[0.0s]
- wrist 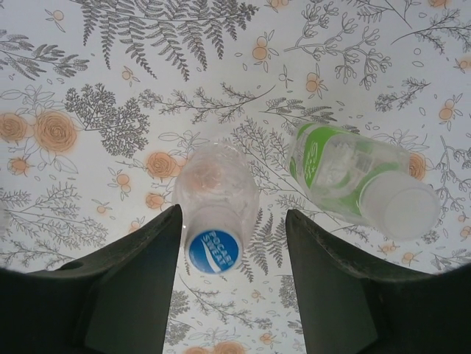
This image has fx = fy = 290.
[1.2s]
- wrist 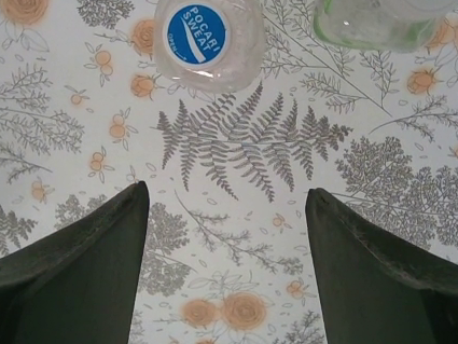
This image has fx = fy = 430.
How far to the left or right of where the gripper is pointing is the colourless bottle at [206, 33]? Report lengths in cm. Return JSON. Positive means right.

{"right_cm": -0.9}

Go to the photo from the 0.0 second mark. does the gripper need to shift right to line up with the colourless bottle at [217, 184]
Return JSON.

{"estimate": false}

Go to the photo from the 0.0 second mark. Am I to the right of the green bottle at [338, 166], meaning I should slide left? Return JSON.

{"estimate": false}

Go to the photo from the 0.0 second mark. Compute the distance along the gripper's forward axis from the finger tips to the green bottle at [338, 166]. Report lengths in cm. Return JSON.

{"estimate_cm": 3.9}

